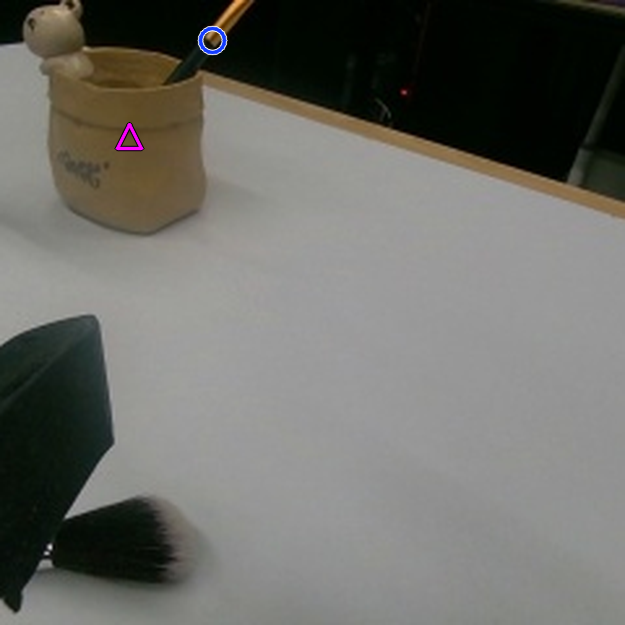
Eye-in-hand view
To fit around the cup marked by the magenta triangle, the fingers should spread 7.8 centimetres.
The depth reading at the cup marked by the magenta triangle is 27.2 centimetres.
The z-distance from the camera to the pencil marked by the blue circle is 28.9 centimetres.
